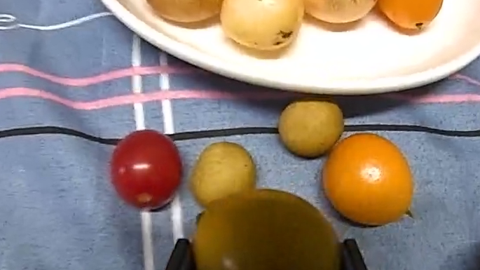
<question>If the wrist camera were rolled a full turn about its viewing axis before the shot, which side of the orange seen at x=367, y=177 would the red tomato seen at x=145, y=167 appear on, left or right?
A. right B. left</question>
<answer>B. left</answer>
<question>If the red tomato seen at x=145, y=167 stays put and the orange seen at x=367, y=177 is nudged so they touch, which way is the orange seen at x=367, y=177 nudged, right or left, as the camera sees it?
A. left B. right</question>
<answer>A. left</answer>
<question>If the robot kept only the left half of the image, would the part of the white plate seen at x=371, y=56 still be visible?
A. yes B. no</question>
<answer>B. no</answer>
